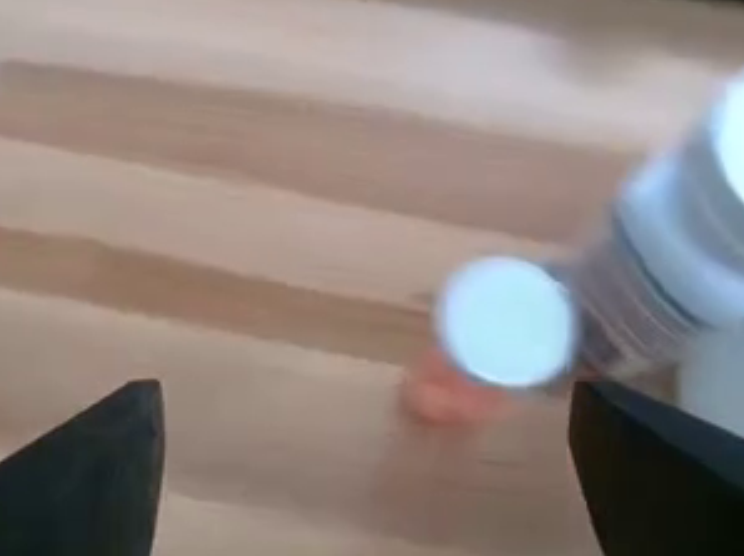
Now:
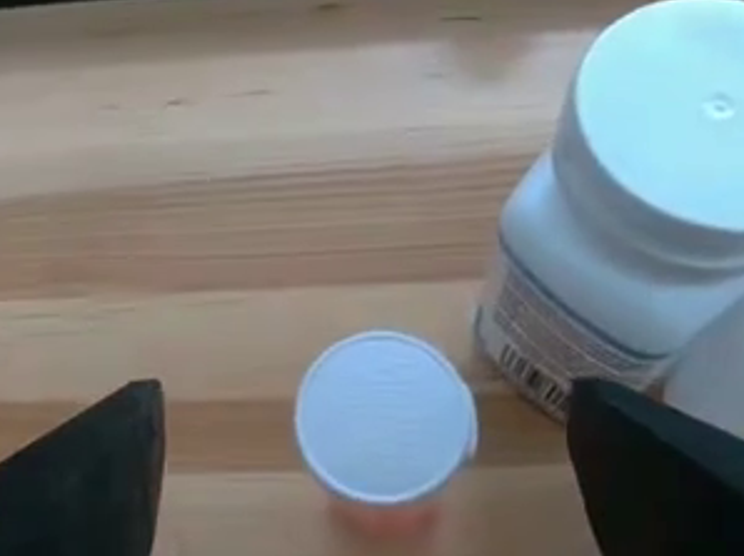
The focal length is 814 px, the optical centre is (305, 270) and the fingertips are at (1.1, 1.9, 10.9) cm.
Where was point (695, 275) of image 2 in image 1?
out of view
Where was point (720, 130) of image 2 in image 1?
out of view
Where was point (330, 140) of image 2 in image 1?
[456, 98]
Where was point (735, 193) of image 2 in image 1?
out of view
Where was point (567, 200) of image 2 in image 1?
[681, 195]
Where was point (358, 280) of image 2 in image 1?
[457, 221]
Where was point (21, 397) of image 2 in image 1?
[151, 249]
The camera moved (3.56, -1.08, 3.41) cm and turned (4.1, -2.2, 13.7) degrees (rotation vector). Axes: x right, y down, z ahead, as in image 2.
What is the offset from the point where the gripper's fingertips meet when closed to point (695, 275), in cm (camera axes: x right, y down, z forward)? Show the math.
In image 1: out of view, so can't triangulate
Estimated depth: about 11.4 cm
Right of the camera = (x - centre x) * depth / focal length = (695 - 305) * 11.4 / 814 = 5.5 cm
Down from the camera = (y - centre y) * depth / focal length = (275 - 270) * 11.4 / 814 = 0.1 cm
From the fingertips = (right, down, depth) - fingertips = (5.5, 0.1, 11.4) - (1.1, 1.9, 10.9) = (4.4, -1.8, 0.5) cm
Between the fingers? maybe
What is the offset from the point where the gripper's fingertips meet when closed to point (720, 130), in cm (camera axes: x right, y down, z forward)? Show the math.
In image 1: out of view, so can't triangulate
Estimated depth: about 10.9 cm
Right of the camera = (x - centre x) * depth / focal length = (720 - 305) * 10.9 / 814 = 5.6 cm
Down from the camera = (y - centre y) * depth / focal length = (130 - 270) * 10.9 / 814 = -1.9 cm
From the fingertips = (right, down, depth) - fingertips = (5.6, -1.9, 10.9) - (1.1, 1.9, 10.9) = (4.5, -3.8, 0.0) cm
Between the fingers? no
